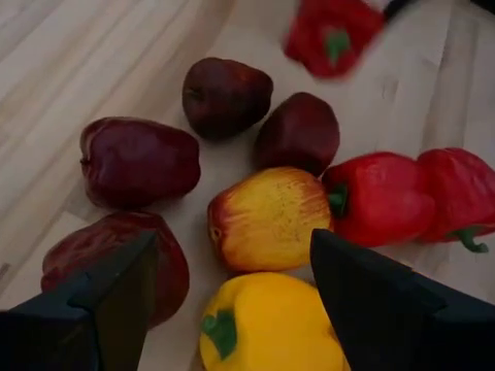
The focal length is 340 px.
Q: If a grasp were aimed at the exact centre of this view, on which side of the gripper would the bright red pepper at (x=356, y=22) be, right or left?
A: Right.
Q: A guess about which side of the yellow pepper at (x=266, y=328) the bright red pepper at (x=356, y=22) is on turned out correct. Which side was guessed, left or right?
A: Right.
